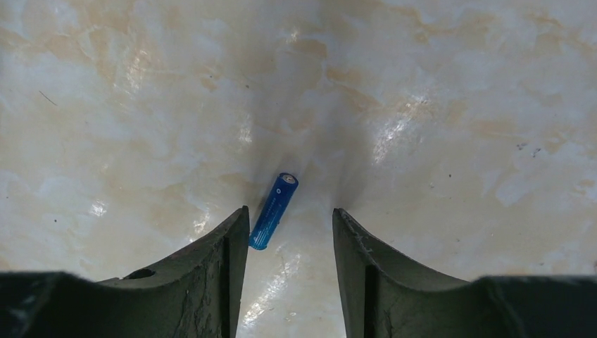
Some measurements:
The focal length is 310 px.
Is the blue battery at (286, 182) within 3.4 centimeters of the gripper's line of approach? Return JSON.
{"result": true}

